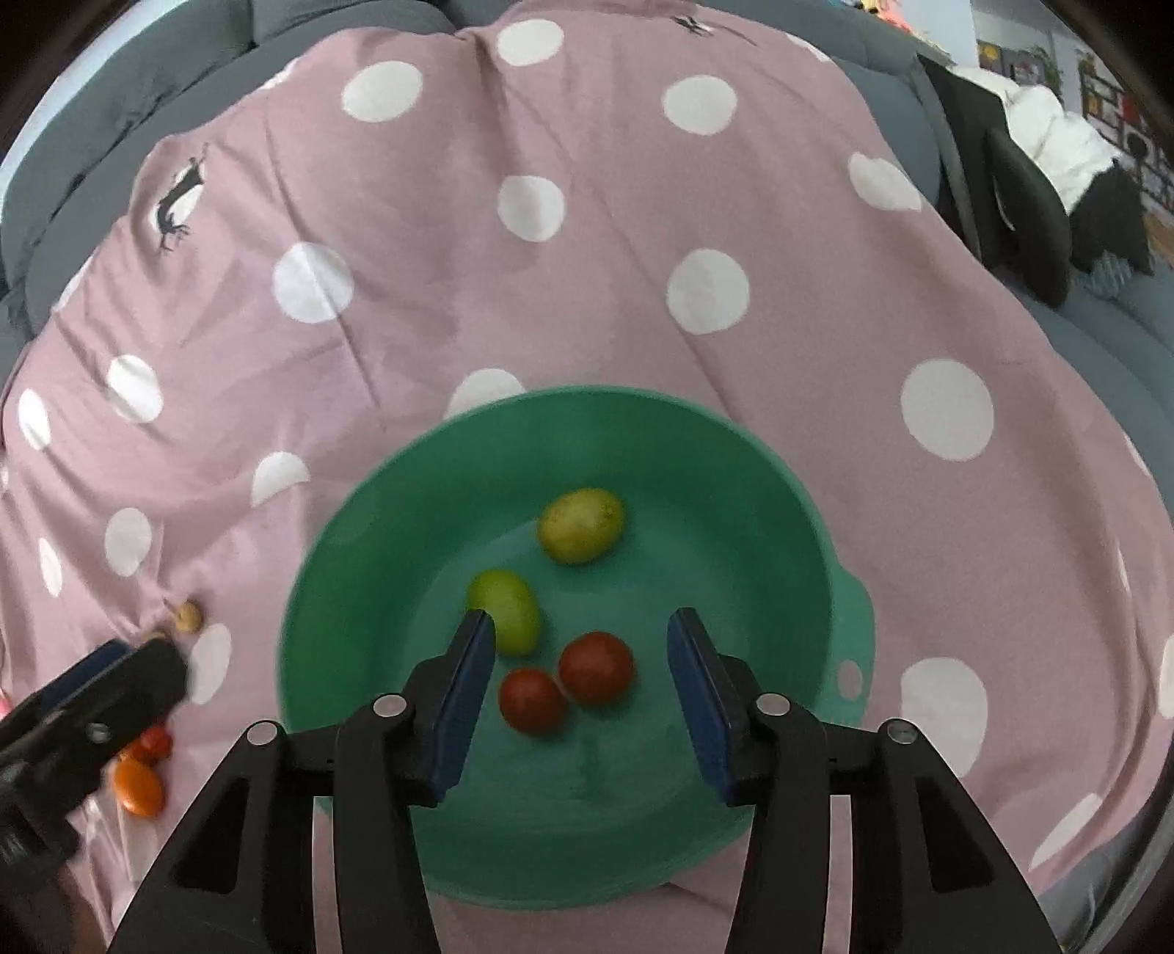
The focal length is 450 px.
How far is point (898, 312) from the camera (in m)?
0.237
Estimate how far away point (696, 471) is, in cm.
20.1
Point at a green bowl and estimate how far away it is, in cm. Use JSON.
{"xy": [593, 813], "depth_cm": 15.1}
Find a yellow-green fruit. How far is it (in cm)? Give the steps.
Position in the image: (580, 525)
Endpoints: (542, 545), (622, 505)
Size in the image = sqrt((622 - 542)^2 + (545 - 505)^2) = 89 px
Actual size: about 4.4 cm
Depth = focal length * actual size / size in the image = 450 * 4.4 / 89 = 22.2 cm
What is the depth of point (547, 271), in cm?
35.4
